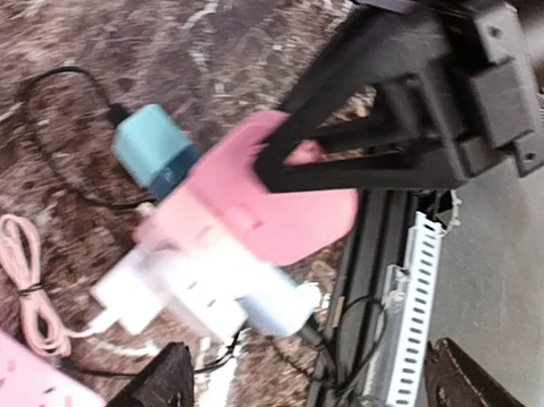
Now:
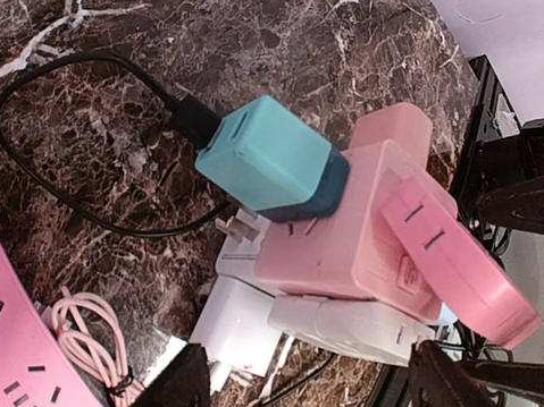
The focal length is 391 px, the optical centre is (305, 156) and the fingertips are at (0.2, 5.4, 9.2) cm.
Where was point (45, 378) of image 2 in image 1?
[1, 356]
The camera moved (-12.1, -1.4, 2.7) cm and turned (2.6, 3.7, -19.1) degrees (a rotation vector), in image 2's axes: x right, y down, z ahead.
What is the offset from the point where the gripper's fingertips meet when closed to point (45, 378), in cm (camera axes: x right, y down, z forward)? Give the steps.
Match in image 1: (1, 356)
Lens distortion: too large to triangulate
Estimated depth: about 11.4 cm
Right of the camera: about -10.4 cm
Down from the camera: about 8.8 cm
From the fingertips = (right, down, depth) - fingertips = (-10.4, 8.8, 11.4) - (0.2, 5.4, 9.2) = (-10.6, 3.4, 2.2) cm
Between the fingers? no
